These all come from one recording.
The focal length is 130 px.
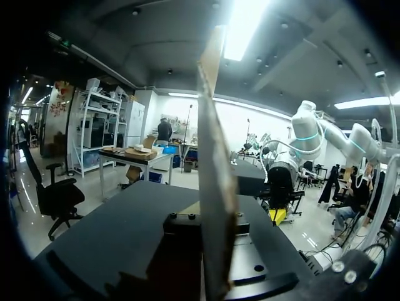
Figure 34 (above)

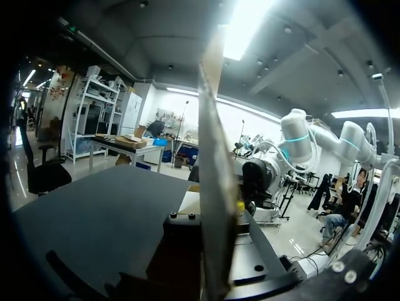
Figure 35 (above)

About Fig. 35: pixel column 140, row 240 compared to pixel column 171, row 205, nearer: pixel column 140, row 240
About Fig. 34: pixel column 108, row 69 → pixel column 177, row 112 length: 10 ft
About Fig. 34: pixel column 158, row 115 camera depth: 15 ft
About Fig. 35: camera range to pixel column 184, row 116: 15 ft
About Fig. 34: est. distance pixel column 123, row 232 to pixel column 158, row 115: 16 ft
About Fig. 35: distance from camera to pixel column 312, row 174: 12 ft
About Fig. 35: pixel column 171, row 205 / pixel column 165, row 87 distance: 16 ft
